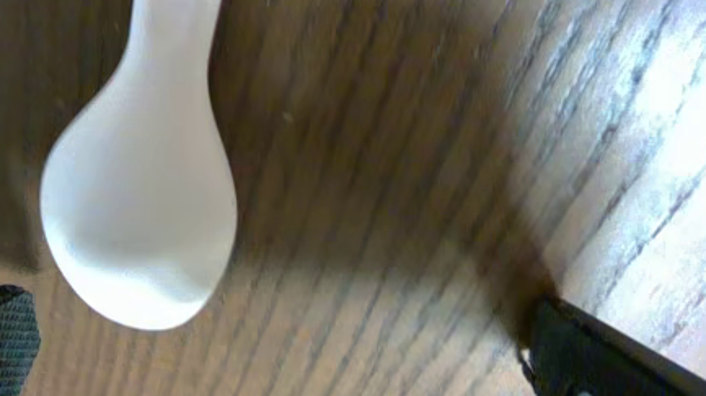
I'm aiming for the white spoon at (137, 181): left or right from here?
Pretty sure it's left.
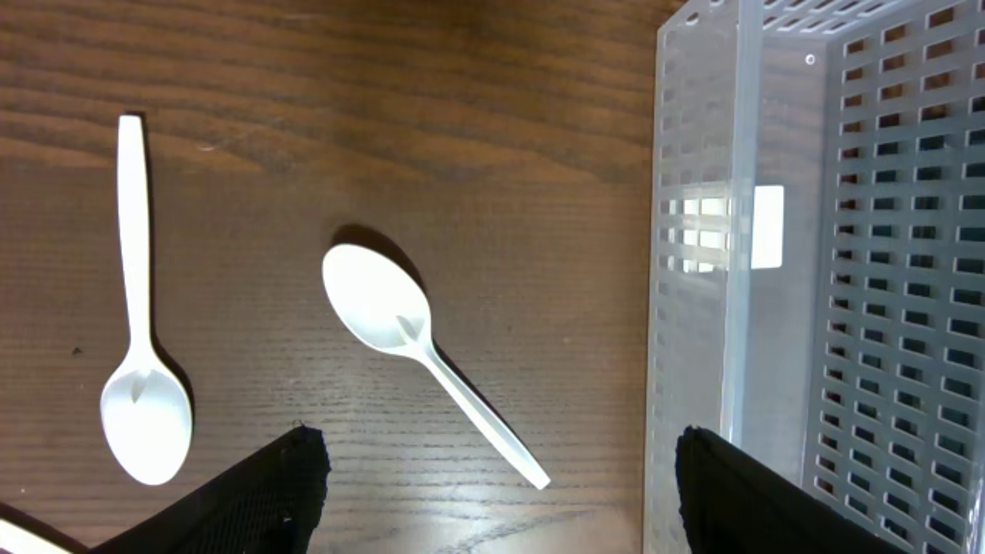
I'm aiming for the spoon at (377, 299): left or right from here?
Pretty sure it's left.
